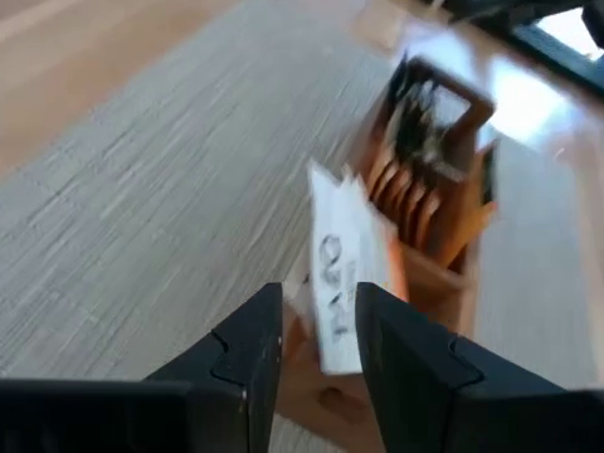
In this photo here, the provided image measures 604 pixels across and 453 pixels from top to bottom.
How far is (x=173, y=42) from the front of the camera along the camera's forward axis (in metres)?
0.30

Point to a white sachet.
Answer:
(344, 272)

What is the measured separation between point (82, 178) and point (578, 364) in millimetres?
339

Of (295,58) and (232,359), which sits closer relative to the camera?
(232,359)

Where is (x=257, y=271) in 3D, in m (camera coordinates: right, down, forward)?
(-0.025, 0.025, 0.223)

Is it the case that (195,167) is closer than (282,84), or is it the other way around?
(195,167)

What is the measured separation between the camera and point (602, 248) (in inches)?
14.99

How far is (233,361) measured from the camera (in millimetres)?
63

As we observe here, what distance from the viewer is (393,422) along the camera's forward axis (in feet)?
0.26

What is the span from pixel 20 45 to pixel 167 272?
17.7 centimetres

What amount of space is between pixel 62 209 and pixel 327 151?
0.19 metres

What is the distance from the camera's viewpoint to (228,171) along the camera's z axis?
0.838 ft

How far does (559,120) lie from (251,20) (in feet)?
1.25

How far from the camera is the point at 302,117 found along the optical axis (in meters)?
0.32

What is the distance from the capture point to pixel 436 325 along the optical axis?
8.0 centimetres

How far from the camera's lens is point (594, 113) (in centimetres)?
57.2

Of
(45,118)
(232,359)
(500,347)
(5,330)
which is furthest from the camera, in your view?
(500,347)

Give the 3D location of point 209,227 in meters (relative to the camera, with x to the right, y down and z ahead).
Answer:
(-0.052, 0.000, 0.225)
